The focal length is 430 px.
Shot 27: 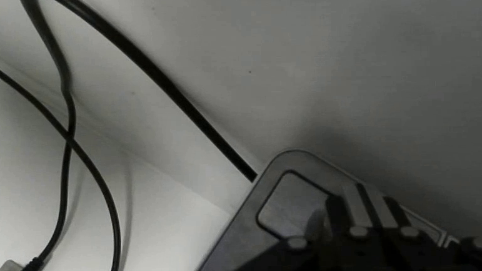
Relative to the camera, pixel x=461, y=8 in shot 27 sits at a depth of 104 mm.
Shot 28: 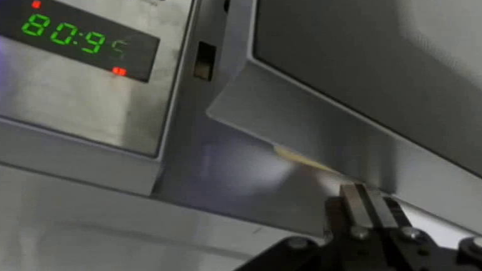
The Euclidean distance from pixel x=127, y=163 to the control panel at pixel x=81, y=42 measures 49 mm.
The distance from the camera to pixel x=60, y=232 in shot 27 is 481 mm.
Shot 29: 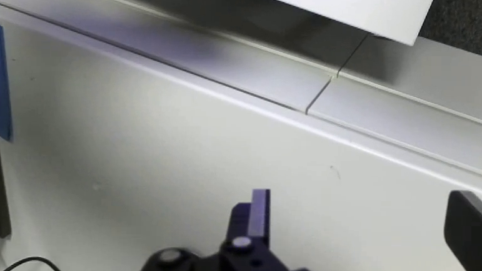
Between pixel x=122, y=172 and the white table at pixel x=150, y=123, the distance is 111 mm.
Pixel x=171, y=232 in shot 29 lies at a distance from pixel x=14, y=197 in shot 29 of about 326 mm.
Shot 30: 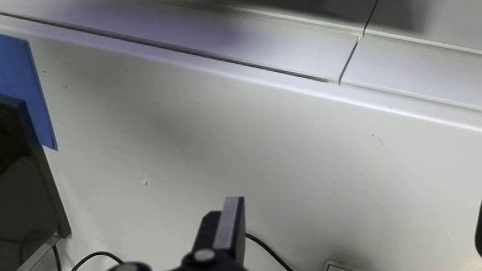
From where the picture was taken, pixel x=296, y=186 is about 612 mm away.
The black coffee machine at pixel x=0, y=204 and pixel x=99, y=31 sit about 339 mm from each other.
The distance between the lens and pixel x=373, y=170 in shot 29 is 503 mm.
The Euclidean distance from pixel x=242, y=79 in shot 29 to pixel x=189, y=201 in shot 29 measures 200 mm.
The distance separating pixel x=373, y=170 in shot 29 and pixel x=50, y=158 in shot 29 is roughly 522 mm.
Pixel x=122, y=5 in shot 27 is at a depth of 212 mm.
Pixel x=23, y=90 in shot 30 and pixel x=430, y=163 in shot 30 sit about 623 mm from each other.
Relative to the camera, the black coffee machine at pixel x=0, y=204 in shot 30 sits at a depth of 736 mm.
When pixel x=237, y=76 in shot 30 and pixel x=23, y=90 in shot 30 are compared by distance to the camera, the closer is pixel x=237, y=76 in shot 30.
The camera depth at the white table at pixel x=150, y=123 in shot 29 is 614 mm.
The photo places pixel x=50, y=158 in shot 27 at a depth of 514 mm.
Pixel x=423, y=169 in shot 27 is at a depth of 173 mm.
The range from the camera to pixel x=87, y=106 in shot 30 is 683 mm.
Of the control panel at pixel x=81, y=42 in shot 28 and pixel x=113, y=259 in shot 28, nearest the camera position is the control panel at pixel x=81, y=42 in shot 28.
